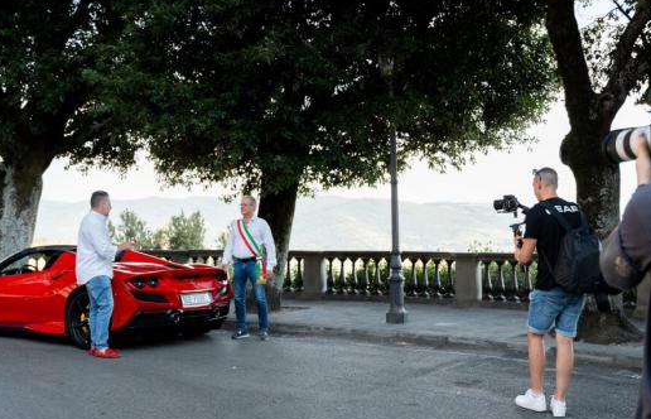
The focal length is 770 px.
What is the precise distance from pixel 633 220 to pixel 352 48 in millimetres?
10831

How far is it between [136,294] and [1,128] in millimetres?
10189

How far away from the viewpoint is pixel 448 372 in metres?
8.55

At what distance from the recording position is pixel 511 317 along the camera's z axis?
13237 mm

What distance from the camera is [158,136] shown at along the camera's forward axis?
13.7 meters

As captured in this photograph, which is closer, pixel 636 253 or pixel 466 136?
pixel 636 253

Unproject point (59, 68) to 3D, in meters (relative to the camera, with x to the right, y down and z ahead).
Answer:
(-6.16, -3.26, 17.78)

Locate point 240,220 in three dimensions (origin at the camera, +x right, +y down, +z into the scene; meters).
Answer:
(-1.22, 0.15, 11.05)

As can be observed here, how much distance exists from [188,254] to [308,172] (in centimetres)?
620

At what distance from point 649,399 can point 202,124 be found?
419 inches

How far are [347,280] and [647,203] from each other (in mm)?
14807

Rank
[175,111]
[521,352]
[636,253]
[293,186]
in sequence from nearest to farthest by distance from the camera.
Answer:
[636,253], [521,352], [175,111], [293,186]

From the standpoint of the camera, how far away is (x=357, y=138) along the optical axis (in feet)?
43.1

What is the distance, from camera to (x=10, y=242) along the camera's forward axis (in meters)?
19.4

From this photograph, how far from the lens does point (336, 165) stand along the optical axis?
43.8 ft

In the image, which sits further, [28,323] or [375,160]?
[375,160]

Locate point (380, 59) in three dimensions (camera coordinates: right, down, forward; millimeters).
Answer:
(926, -2525, 12887)

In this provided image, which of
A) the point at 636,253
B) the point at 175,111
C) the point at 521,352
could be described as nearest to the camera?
the point at 636,253

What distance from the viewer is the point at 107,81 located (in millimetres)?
13053

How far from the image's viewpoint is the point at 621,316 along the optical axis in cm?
1040

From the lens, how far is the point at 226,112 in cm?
1260

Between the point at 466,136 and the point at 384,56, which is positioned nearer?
the point at 384,56

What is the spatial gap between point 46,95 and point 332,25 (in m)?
7.47
